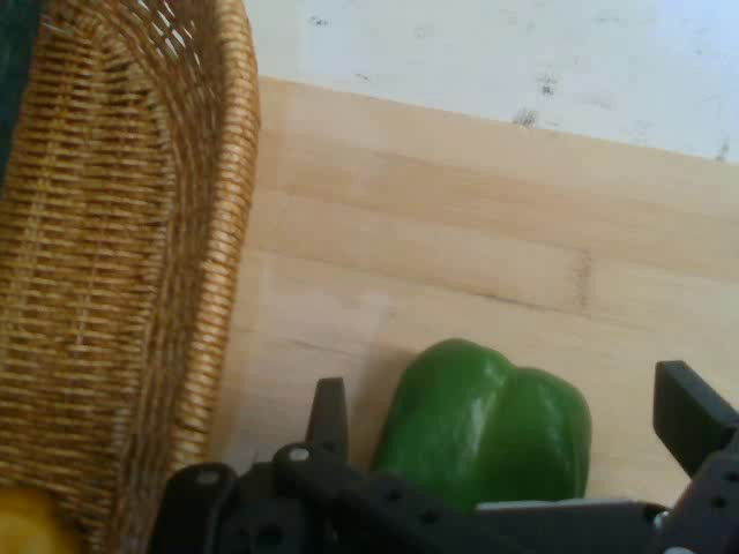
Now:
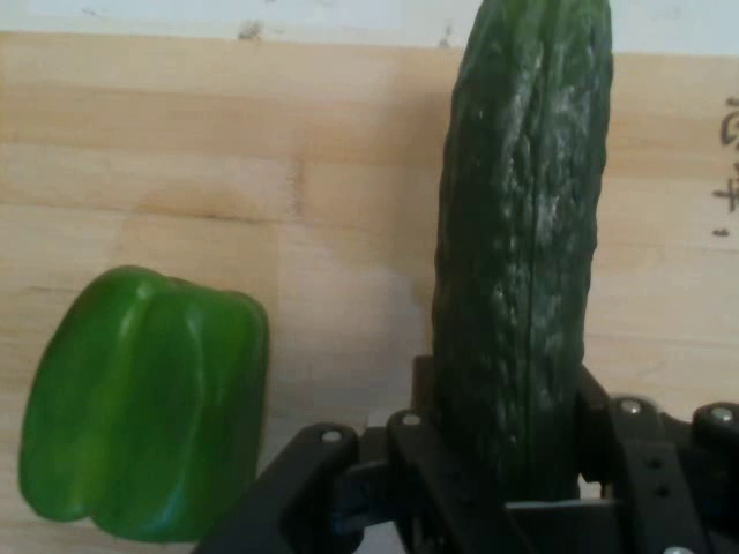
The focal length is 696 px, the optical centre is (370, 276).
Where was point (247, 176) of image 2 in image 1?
[532, 262]
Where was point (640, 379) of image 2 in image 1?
out of view
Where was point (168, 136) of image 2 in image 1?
[453, 214]
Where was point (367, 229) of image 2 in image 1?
[653, 329]
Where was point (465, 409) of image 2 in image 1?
out of view
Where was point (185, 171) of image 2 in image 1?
[468, 250]
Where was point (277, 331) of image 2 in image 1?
hidden
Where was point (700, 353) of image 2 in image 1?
out of view
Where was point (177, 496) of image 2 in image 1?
out of view
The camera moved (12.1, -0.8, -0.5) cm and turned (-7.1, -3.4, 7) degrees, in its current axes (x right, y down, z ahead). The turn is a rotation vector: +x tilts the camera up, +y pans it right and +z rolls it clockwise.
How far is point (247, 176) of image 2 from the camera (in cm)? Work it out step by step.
Match in image 1: (532, 262)
Lens distortion: small
Corrected for the turn = (532, 262) rotated by (7.1, 3.4, -7) degrees = (570, 151)
Shift in x = 570 - 247 = 323 px
Pixels from centre = 570 - 370 = 200 px
Depth = (focal length * move right - pixels from centre * move ahead) / shift = (696 * 12.1 - 200 * (-0.5)) / 323 = (8421.6 - (-100)) / 323 = 8521.6 / 323 = 26.4 cm
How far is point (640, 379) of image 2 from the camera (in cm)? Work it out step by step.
Match in image 1: out of view, so can't triangulate
Depth by eye: about 24.5 cm
